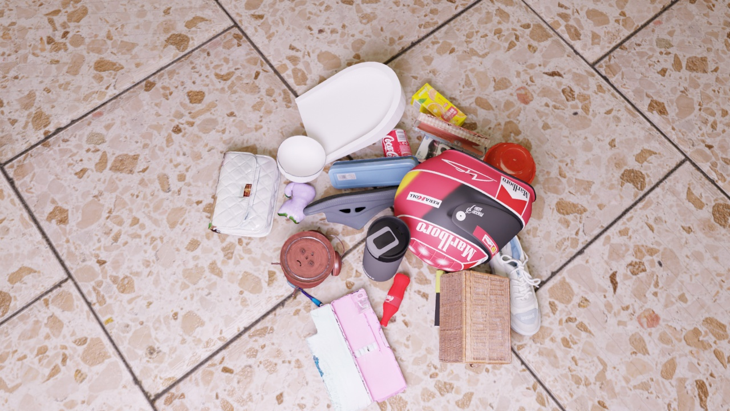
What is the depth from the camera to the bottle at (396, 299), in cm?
114.8
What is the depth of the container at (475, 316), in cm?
109.7
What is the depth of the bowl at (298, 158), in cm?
122.1
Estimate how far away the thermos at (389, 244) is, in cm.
107.7
